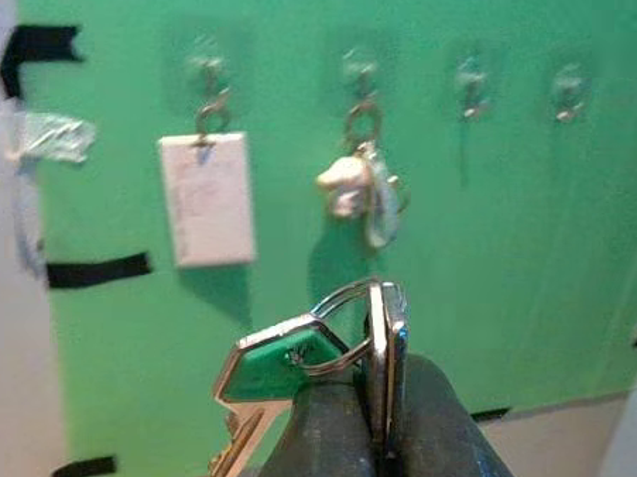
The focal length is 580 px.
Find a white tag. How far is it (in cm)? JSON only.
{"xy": [205, 178], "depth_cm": 30.3}
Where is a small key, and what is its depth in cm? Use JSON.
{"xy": [259, 381], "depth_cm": 9.5}
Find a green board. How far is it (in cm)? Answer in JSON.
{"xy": [548, 230], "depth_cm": 43.3}
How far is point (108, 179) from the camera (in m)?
0.289
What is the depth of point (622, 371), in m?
0.570
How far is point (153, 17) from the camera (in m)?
0.266
